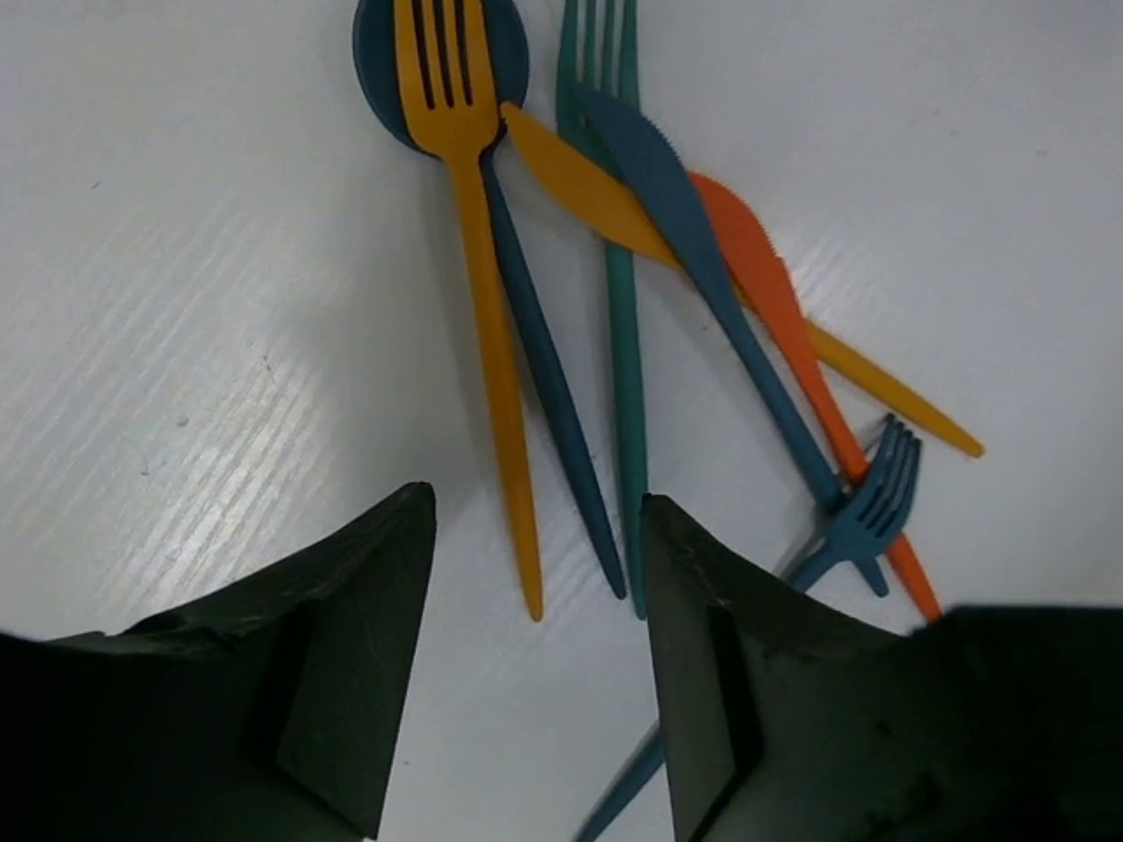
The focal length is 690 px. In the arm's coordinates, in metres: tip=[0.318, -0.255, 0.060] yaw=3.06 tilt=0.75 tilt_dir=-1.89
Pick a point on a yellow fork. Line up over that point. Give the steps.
Yellow fork: at (478, 265)
Going straight down, the gripper lands at: (508, 465)
Offset right in the image ≈ -0.008 m
Offset up in the image ≈ 0.052 m
Image right, in the arm's axes = (cos(yaw), sin(yaw)) = (cos(3.06), sin(3.06)) = (-0.997, 0.082)
Image up, in the arm's axes = (-sin(yaw), cos(yaw)) = (-0.082, -0.997)
Move = offset right · image right + offset up · image up = -0.008 · (-0.997, 0.082) + 0.052 · (-0.082, -0.997) = (0.004, -0.052) m
New position = tip + move = (0.318, -0.255) + (0.004, -0.052) = (0.322, -0.307) m
Distance to move = √(0.004² + (-0.052)²) = 0.052 m
Lined up already (within 0.02 m)? 0.052 ≥ 0.02, so no
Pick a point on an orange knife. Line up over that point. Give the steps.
Orange knife: at (771, 300)
Going straight down, the gripper lands at: (508, 465)
Offset right in the image ≈ 0.073 m
Offset up in the image ≈ 0.045 m
Image right, in the arm's axes = (cos(yaw), sin(yaw)) = (cos(3.06), sin(3.06)) = (-0.997, 0.082)
Image up, in the arm's axes = (-sin(yaw), cos(yaw)) = (-0.082, -0.997)
Move = offset right · image right + offset up · image up = 0.073 · (-0.997, 0.082) + 0.045 · (-0.082, -0.997) = (-0.076, -0.039) m
New position = tip + move = (0.318, -0.255) + (-0.076, -0.039) = (0.242, -0.294) m
Distance to move = √((-0.076)² + (-0.039)²) = 0.085 m
Lined up already (within 0.02 m)? 0.085 ≥ 0.02, so no
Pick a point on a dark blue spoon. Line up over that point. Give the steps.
Dark blue spoon: at (548, 404)
Going straight down, the gripper lands at: (508, 465)
Offset right in the image ≈ 0.012 m
Offset up in the image ≈ 0.016 m
Image right, in the arm's axes = (cos(yaw), sin(yaw)) = (cos(3.06), sin(3.06)) = (-0.997, 0.082)
Image up, in the arm's axes = (-sin(yaw), cos(yaw)) = (-0.082, -0.997)
Move = offset right · image right + offset up · image up = 0.012 · (-0.997, 0.082) + 0.016 · (-0.082, -0.997) = (-0.013, -0.015) m
New position = tip + move = (0.318, -0.255) + (-0.013, -0.015) = (0.305, -0.270) m
Distance to move = √((-0.013)² + (-0.015)²) = 0.01985 m
Lined up already (within 0.02 m)? 0.01985 < 0.02, so yes
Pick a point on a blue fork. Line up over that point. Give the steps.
Blue fork: at (869, 500)
Going straight down, the gripper lands at: (508, 465)
Offset right in the image ≈ 0.112 m
Offset up in the image ≈ -0.015 m
Image right, in the arm's axes = (cos(yaw), sin(yaw)) = (cos(3.06), sin(3.06)) = (-0.997, 0.082)
Image up, in the arm's axes = (-sin(yaw), cos(yaw)) = (-0.082, -0.997)
Move = offset right · image right + offset up · image up = 0.112 · (-0.997, 0.082) + (-0.015) · (-0.082, -0.997) = (-0.110, 0.024) m
New position = tip + move = (0.318, -0.255) + (-0.110, 0.024) = (0.208, -0.231) m
Distance to move = √((-0.110)² + 0.024²) = 0.113 m
Lined up already (within 0.02 m)? 0.113 ≥ 0.02, so no
